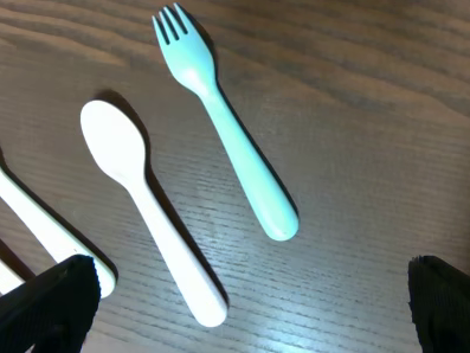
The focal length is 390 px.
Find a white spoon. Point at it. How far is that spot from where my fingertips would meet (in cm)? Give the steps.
Where the fingertips would meet: pixel (243, 276), depth ~ 9.5 cm
White spoon: pixel (114, 138), depth ~ 23.5 cm
Forward = object depth - fingertip depth = 23.5 - 9.5 = 14.0 cm
Right of the fingertips ~ -8.1 cm
Down from the fingertips ~ -3.5 cm
Straight-line distance = sqrt(forward**2 + right**2 + down**2) = sqrt(14.0**2 + (-8.1)**2 + (-3.5)**2) = 16.5 cm
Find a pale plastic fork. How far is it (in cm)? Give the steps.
Location: (187, 55)
Edge pixels: (162, 9), (285, 239)
Apparent span = sqrt((285 - 162)**2 + (239 - 9)**2) = 261 px
Physical span ~ 15.9 cm
Depth = focal length * physical span / apparent span = 390 * 15.9 / 261 = 23.8 cm
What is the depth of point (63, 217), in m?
0.249
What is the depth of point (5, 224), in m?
0.252
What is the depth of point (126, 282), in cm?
25.1
